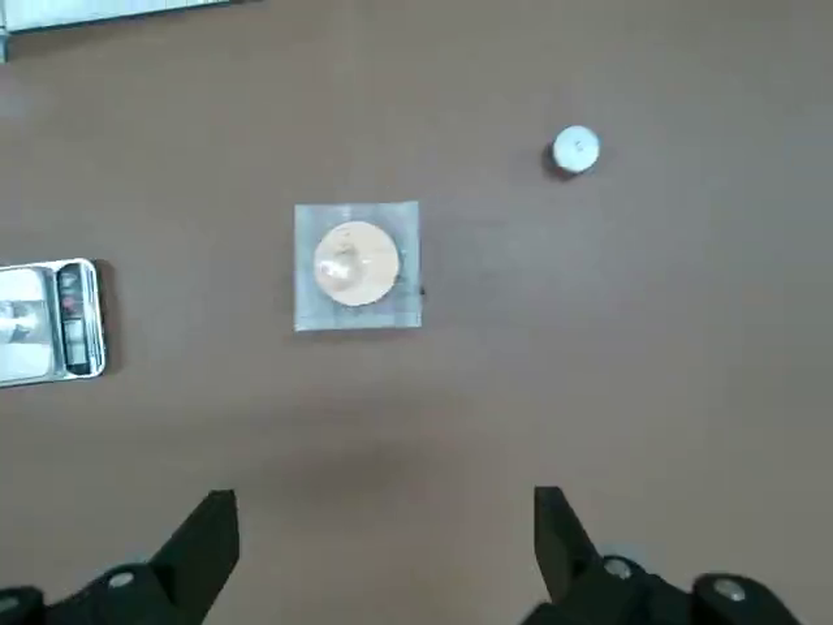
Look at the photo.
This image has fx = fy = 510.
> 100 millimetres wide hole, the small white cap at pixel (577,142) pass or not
yes
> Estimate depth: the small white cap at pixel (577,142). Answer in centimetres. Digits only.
58.9
